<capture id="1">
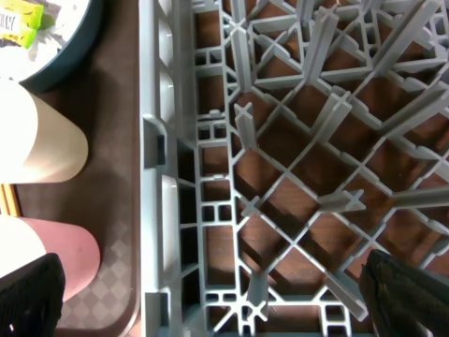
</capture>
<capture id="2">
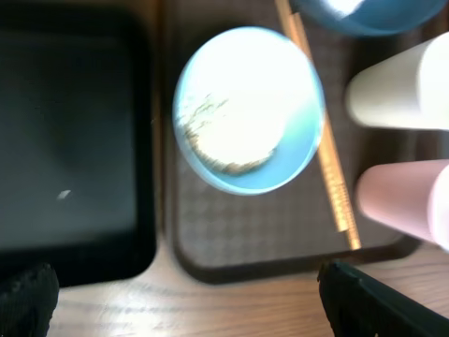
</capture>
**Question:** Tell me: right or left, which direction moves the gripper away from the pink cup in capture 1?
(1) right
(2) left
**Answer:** 1

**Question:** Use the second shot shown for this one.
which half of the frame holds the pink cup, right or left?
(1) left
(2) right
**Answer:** 2

